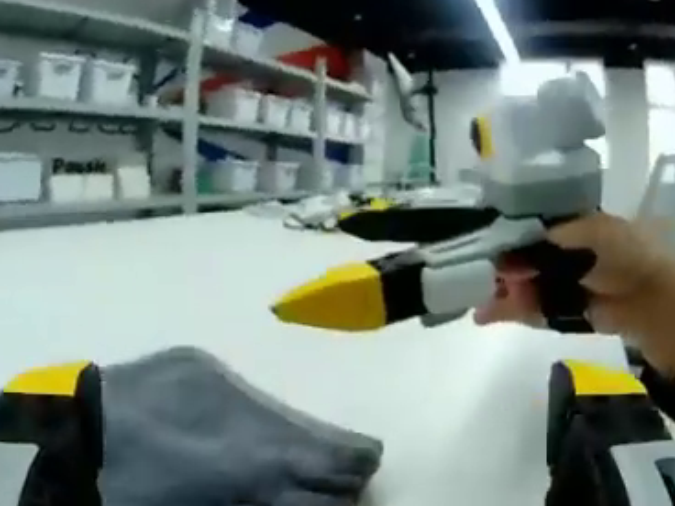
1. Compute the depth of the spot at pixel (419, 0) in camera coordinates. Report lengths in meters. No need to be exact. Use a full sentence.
The camera sees the spot at pixel (419, 0) at a depth of 3.69 meters.
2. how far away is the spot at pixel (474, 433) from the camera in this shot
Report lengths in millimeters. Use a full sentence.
In this image, the depth of the spot at pixel (474, 433) is roughly 232 millimeters.
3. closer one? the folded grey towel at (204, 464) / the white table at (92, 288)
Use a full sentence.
In the depth comparison of the folded grey towel at (204, 464) and the white table at (92, 288), the closer one is the folded grey towel.
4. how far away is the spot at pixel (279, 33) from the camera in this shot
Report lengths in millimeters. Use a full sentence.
Looking through the camera, the spot at pixel (279, 33) is about 3846 millimeters away.
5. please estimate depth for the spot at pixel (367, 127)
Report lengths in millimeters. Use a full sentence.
In camera coordinates, the spot at pixel (367, 127) has a depth of 4665 millimeters.
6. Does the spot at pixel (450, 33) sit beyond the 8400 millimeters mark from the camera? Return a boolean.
False
